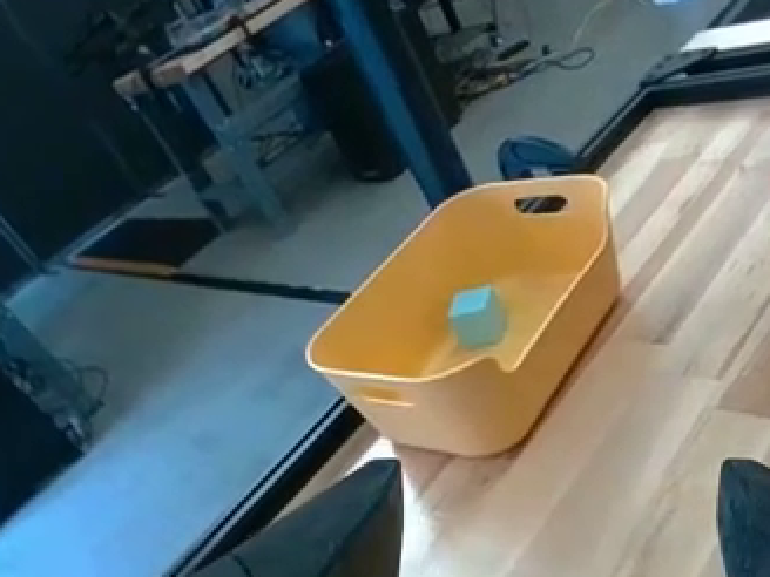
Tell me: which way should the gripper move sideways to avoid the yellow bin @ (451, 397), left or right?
Right.
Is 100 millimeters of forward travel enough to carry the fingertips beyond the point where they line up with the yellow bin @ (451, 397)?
Nope.
